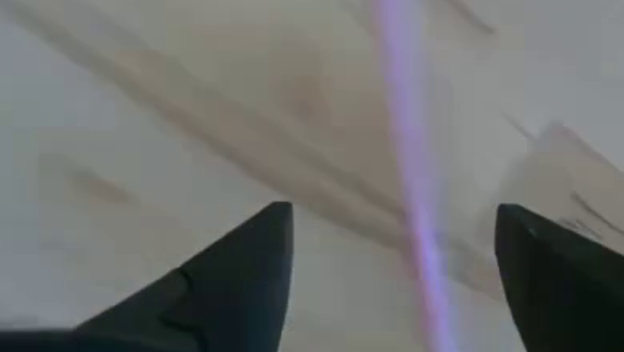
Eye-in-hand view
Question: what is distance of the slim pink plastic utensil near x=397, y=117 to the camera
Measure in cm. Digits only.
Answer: 14.6

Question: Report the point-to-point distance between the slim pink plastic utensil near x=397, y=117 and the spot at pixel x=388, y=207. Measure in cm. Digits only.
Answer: 2.6

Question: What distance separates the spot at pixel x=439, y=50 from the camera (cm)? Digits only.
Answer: 14.2

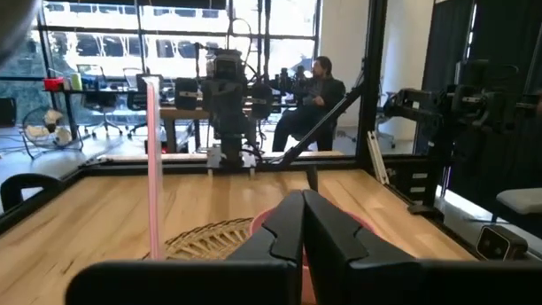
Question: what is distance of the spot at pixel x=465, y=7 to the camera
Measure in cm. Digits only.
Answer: 232.2

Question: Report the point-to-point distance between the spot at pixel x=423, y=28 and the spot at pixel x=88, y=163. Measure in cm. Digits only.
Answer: 381.6

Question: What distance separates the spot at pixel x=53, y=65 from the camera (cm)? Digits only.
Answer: 386.7

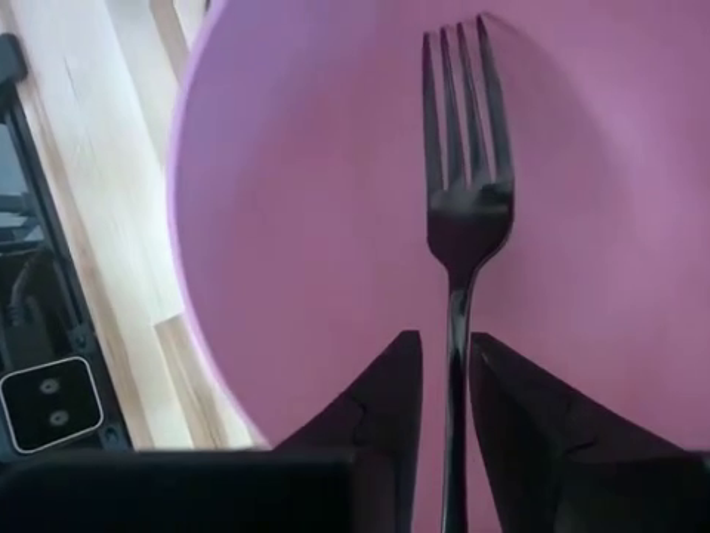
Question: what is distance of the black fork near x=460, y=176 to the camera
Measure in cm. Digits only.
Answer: 12.7

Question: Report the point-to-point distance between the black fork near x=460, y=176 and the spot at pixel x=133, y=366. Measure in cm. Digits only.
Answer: 24.0

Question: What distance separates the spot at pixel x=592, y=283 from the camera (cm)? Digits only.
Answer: 13.8

